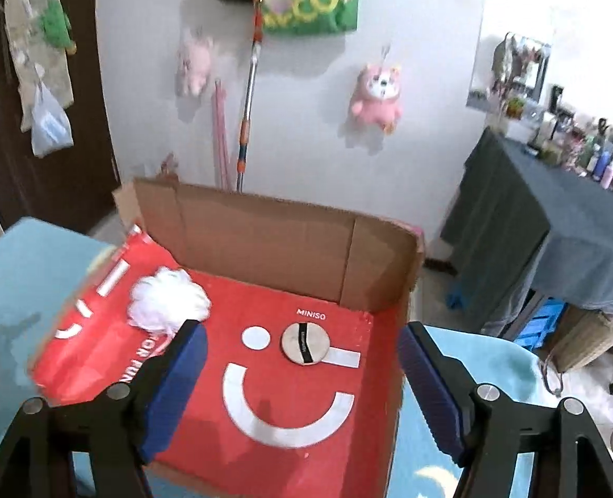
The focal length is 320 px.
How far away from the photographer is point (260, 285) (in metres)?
0.423

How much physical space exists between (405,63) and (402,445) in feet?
3.781

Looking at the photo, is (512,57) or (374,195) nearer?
(512,57)

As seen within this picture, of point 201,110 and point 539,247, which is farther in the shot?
point 201,110

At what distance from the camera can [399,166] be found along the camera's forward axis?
1254 mm

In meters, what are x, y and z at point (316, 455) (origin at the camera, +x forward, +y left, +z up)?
(0.262, -0.010, -0.196)

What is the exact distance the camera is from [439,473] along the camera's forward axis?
247mm

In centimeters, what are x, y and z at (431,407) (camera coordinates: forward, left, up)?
(7.8, -3.5, -4.4)

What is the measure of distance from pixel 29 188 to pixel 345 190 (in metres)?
1.472

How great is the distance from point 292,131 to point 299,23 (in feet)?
1.598

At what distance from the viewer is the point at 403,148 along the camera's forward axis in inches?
47.27

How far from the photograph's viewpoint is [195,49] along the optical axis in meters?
1.065

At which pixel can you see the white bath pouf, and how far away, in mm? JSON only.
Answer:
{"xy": [170, 301], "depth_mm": 316}

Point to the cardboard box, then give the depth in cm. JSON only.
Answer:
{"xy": [272, 238], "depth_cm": 36.7}

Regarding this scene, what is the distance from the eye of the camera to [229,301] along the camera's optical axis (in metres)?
0.401

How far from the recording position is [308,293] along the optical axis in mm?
407

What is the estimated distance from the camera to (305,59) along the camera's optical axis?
1074 mm

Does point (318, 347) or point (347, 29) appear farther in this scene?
point (347, 29)

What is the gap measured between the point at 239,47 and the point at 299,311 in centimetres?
114.9

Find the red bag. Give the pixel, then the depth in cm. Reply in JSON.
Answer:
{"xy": [314, 437], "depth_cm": 27.7}
